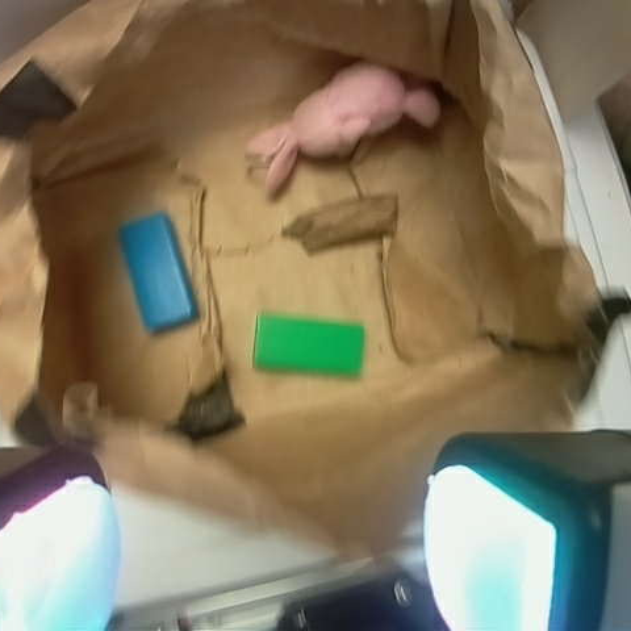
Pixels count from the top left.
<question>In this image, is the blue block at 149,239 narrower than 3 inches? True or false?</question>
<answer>True.</answer>
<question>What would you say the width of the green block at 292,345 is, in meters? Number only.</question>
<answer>0.029</answer>
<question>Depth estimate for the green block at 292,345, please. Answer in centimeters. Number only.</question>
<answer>24.5</answer>
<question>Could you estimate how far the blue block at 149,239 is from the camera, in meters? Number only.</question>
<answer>0.244</answer>
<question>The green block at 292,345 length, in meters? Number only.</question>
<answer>0.061</answer>
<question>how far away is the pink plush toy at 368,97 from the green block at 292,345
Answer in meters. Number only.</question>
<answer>0.136</answer>
